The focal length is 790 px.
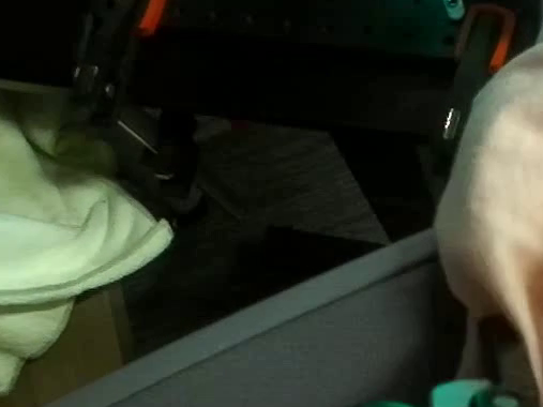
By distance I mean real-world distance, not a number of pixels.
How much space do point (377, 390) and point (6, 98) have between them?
1.779 ft

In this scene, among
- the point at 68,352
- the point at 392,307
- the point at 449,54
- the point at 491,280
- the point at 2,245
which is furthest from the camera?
the point at 68,352

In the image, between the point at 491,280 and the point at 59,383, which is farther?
the point at 59,383

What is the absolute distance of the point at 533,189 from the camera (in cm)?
15.8

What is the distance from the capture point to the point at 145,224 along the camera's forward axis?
61.8cm

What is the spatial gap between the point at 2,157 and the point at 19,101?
47 mm

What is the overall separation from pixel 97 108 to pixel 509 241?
390mm

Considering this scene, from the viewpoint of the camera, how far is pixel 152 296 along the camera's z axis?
1450 mm

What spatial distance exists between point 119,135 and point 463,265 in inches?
16.50

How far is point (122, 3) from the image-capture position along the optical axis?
0.533 meters

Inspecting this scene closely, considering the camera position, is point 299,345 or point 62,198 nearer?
point 299,345

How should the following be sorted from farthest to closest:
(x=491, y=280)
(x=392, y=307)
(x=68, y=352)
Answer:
(x=68, y=352)
(x=392, y=307)
(x=491, y=280)

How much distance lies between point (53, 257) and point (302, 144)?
2.890 ft

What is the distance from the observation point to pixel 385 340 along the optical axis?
7.62 inches

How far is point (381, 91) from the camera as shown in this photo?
0.479 m

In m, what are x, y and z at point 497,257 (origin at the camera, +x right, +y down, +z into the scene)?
(0.045, 0.011, 0.152)

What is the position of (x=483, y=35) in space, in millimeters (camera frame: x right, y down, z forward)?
(122, -97, 449)

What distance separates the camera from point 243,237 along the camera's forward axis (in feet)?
4.650

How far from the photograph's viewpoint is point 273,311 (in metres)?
0.204

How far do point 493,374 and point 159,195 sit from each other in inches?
19.88

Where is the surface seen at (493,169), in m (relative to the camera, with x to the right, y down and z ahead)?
(0.047, -0.007, 0.162)

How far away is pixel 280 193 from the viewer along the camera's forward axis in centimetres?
141.8
